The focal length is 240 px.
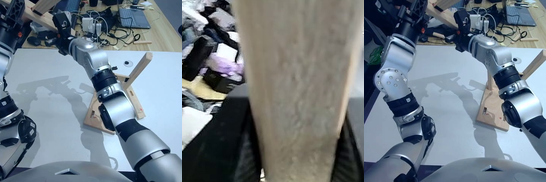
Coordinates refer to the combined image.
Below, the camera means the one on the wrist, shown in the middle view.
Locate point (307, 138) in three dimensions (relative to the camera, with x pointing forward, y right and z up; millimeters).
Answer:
(64, 9, -13)

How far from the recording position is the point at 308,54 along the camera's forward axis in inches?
1.85

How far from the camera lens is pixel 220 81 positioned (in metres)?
1.201

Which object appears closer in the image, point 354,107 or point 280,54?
point 280,54

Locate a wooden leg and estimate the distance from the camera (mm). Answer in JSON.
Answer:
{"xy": [306, 1], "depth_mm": 40}

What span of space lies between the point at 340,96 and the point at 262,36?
2.3 centimetres

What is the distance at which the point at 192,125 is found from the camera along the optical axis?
1.986 feet

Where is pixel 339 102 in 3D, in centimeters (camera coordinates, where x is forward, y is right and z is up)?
(5.5, 1.6, -0.3)

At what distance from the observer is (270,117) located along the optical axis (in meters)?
0.061

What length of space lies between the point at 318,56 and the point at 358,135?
26 millimetres

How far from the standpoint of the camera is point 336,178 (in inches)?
2.83

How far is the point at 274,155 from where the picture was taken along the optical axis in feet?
0.231

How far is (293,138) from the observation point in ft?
0.213

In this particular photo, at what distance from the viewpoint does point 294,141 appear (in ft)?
0.215

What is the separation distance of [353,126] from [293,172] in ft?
0.083

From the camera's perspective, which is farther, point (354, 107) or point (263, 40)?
point (354, 107)
